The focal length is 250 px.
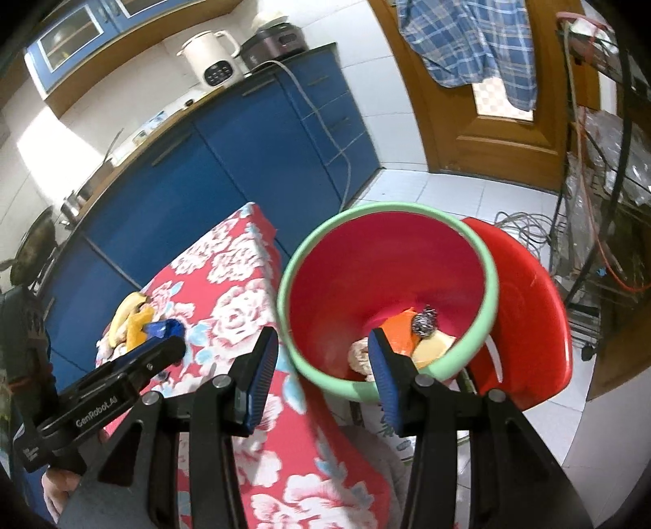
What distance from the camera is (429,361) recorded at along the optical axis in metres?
0.38

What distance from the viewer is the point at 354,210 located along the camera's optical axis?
33.3cm

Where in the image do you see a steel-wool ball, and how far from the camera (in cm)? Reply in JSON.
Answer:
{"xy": [424, 323], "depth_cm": 40.1}

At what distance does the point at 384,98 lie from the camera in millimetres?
961

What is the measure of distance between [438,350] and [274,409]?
317 mm

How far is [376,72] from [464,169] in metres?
0.62

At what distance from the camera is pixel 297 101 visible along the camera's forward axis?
0.83 m

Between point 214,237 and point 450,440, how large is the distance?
484 millimetres

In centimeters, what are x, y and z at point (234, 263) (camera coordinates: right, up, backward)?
(-13.2, 0.9, -35.6)

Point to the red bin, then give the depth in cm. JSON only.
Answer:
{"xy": [387, 285], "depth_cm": 42.2}

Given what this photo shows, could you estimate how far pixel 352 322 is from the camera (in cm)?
43.8

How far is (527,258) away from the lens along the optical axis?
8.86 inches

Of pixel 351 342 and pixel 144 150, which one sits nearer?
pixel 351 342

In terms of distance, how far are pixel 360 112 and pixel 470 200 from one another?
698 millimetres

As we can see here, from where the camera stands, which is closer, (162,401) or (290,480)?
(162,401)

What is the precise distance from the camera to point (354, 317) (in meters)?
0.44

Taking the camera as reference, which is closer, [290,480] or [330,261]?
[290,480]

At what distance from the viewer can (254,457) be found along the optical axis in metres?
0.16

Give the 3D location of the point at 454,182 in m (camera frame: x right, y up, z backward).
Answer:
(0.639, 0.426, -1.053)
